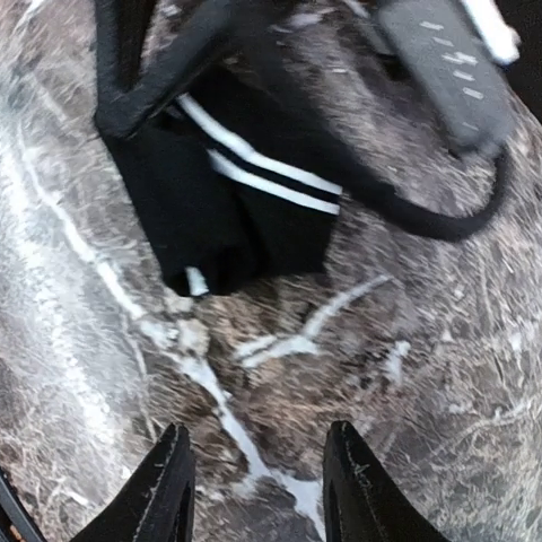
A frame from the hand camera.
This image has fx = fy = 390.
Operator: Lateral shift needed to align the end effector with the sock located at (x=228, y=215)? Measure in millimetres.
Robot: Left 11 mm
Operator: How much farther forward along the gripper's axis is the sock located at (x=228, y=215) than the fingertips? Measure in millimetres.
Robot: ~68 mm
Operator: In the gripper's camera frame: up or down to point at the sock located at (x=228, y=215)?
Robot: Up
